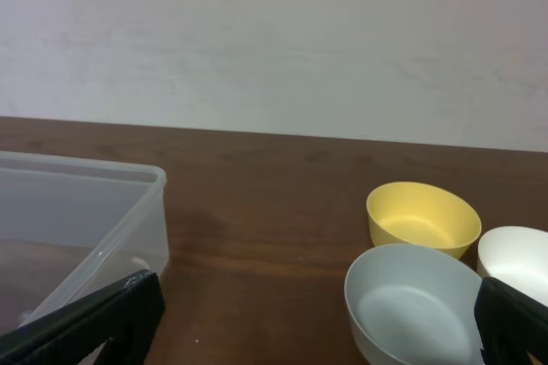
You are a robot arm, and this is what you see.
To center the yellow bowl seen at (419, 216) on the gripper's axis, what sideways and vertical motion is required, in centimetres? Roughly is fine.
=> right 13, then down 14
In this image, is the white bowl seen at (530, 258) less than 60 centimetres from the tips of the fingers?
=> Yes.
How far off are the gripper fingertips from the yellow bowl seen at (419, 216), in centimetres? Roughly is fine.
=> 34
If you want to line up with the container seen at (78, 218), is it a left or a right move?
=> left
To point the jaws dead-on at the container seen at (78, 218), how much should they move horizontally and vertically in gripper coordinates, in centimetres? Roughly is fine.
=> left 23, then down 9
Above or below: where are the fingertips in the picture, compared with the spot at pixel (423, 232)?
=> Below.
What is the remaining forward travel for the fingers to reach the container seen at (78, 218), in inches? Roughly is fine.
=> 8
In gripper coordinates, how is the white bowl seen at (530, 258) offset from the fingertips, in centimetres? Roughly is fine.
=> right 22, then down 14, then forward 20
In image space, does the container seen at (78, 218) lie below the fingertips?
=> No.
